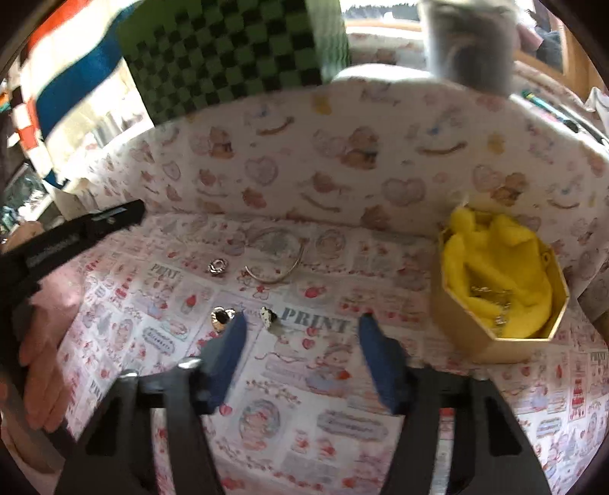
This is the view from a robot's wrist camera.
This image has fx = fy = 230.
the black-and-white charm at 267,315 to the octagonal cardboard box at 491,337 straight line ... 15.5 cm
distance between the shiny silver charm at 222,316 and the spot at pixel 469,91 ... 25.5 cm
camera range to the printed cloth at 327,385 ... 13.6 cm
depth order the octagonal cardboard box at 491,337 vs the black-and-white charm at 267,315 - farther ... The black-and-white charm
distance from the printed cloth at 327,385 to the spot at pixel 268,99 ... 21.0 cm
